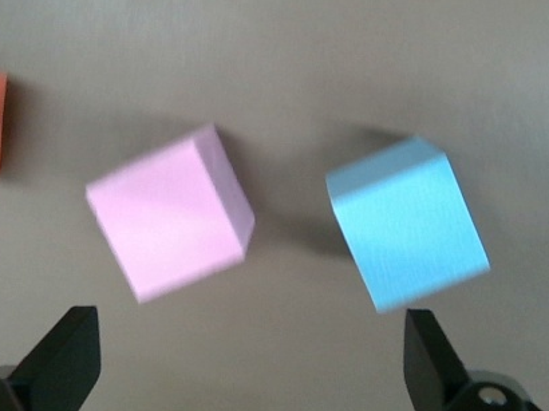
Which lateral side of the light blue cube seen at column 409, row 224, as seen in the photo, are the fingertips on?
left
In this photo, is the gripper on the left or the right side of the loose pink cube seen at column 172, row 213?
right
